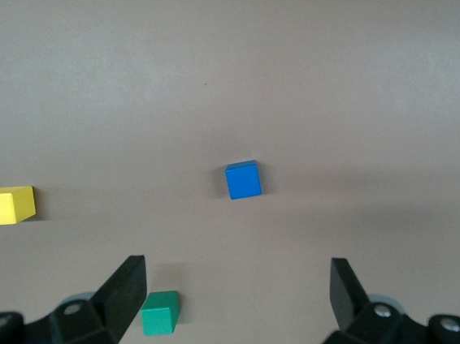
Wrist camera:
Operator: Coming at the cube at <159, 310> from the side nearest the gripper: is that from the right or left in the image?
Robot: right
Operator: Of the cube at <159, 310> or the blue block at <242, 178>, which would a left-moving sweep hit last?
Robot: the cube
